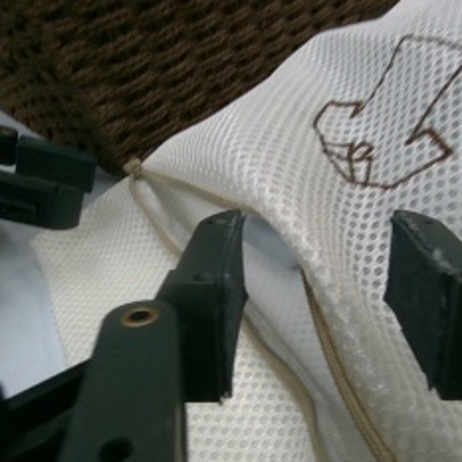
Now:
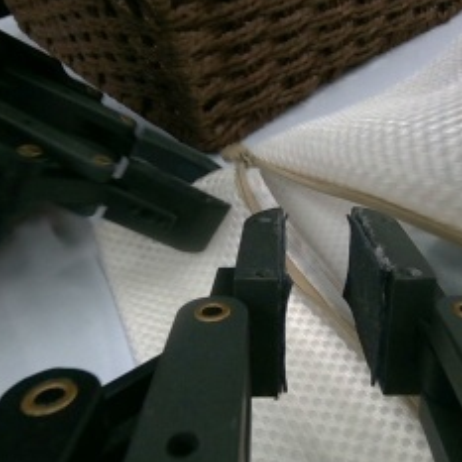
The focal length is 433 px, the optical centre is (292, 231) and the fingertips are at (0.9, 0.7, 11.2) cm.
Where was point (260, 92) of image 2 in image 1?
[154, 110]
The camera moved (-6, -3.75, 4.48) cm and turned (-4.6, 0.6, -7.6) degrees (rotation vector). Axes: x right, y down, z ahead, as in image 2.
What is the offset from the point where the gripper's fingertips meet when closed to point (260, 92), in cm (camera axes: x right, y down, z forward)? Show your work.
In image 1: (154, 110)
Lens distortion: small
Corrected for the turn = (154, 110) rotated by (4.6, -0.6, 7.6) degrees = (165, 53)
Disparity in x = 165 - 260 = -95 px
Pixels from centre = 165 - 292 = -127 px
Depth = (focal length * move right - pixels from centre * move ahead) / disparity = (433 * (-6) - (-127) * 4.48) / (-95) = (-2598 - (-568.96)) / (-95) = -2029.04 / (-95) = 21.4 cm
Right of the camera = (x - centre x) * depth / focal length = (260 - 292) * 21.4 / 433 = -1.6 cm
Down from the camera = (y - centre y) * depth / focal length = (92 - 231) * 21.4 / 433 = -6.9 cm
Offset = (right, down, depth) - fingertips = (-1.6, -6.9, 21.4) - (0.9, 0.7, 11.2) = (-2.5, -7.6, 10.2) cm
Is that point where the fingertips would close? no
